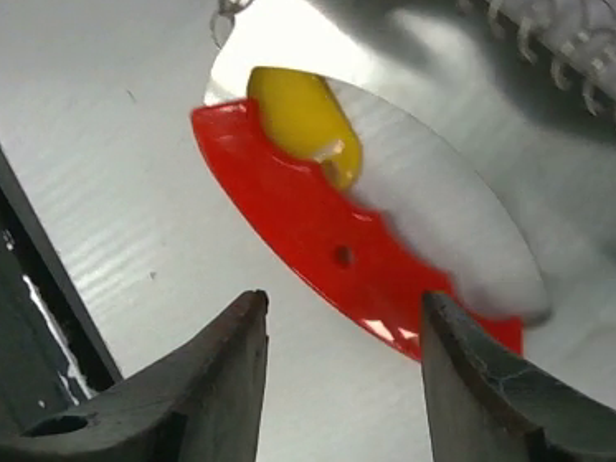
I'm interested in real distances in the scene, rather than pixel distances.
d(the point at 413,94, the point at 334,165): 3 centimetres
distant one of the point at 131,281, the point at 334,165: the point at 131,281
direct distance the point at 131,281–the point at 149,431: 15 centimetres
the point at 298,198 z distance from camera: 18 centimetres
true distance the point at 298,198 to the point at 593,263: 8 centimetres
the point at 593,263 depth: 16 centimetres
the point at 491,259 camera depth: 17 centimetres
